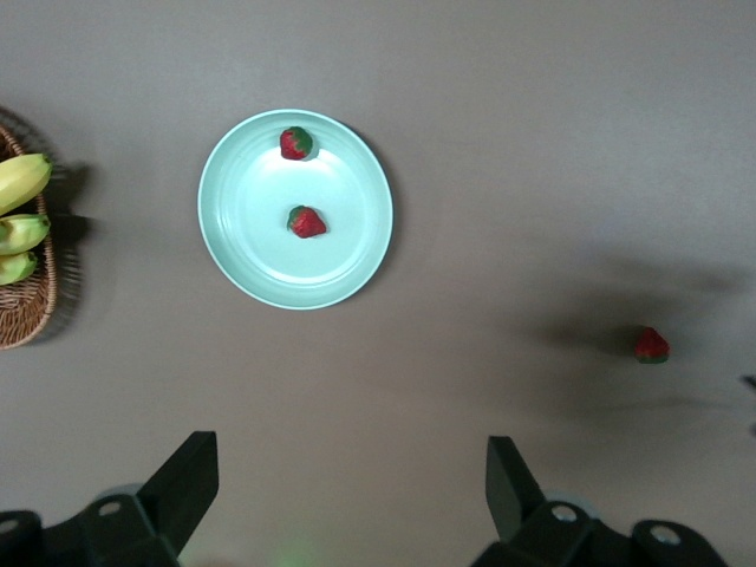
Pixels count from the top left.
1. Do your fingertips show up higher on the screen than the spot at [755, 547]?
yes
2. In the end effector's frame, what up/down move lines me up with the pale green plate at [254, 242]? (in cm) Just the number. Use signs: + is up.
8.2
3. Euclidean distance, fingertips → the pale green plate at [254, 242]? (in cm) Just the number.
36.5
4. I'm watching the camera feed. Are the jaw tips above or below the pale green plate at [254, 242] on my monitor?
below
